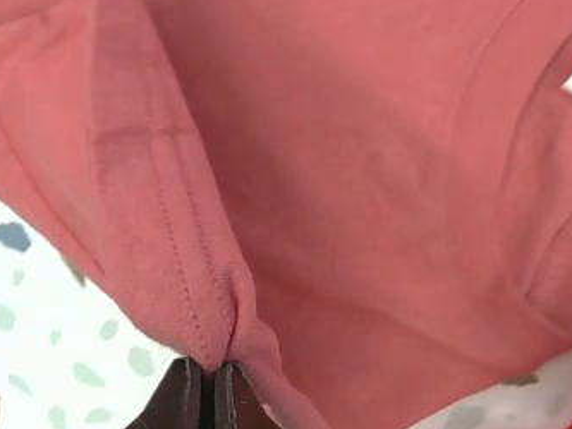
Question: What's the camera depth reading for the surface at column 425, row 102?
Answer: 257 millimetres

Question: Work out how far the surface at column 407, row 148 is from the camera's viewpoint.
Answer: 260 millimetres

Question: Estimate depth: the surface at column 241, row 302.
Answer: 148 millimetres

